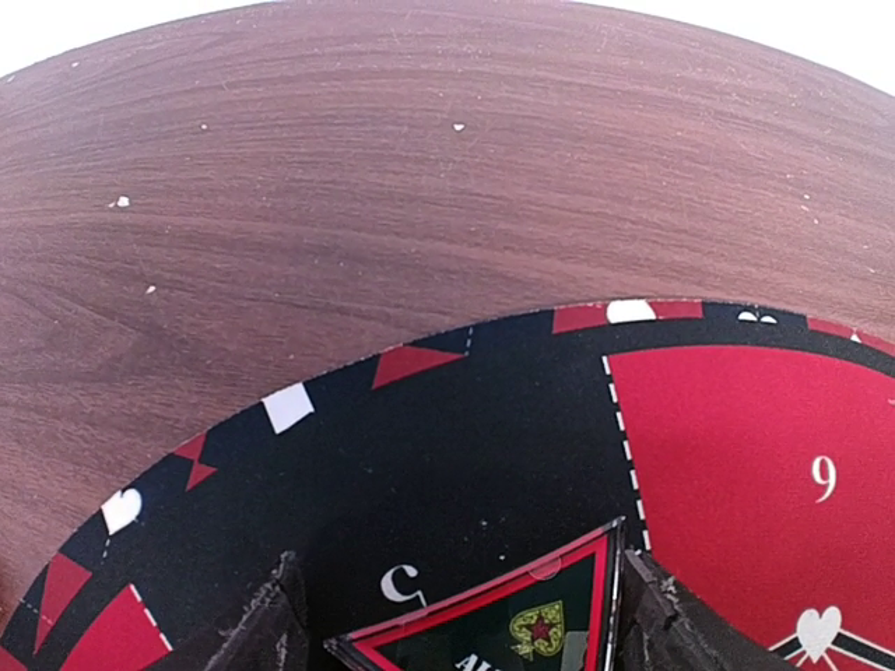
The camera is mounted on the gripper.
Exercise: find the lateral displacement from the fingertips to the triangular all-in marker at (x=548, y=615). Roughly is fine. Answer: 0.02 metres right
